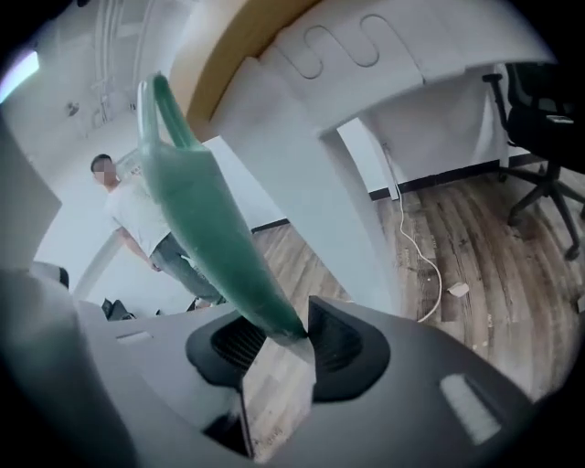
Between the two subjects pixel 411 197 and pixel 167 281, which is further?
pixel 167 281

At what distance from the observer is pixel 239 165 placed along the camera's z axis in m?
1.422

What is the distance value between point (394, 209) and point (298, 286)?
0.870 meters

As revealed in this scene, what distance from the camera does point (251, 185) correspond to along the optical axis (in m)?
1.566

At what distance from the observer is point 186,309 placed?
5.062 feet

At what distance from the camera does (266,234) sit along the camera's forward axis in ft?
6.447

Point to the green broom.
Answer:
(196,211)

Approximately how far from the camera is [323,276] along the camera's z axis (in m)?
0.841

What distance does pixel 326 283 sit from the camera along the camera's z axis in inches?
30.81

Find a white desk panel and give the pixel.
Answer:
(311, 184)

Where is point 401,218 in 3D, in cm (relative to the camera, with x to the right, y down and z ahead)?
(74.2, -7.4, 75.6)

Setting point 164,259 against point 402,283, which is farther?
point 164,259

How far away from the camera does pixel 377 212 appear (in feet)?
3.041

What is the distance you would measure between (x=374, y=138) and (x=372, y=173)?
0.863 ft

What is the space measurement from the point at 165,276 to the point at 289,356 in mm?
1874

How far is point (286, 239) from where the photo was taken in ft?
4.944

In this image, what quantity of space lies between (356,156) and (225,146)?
130.7cm

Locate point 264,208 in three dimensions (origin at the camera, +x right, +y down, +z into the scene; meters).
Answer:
(-0.314, -0.269, 1.783)

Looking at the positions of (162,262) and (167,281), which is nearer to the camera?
(162,262)
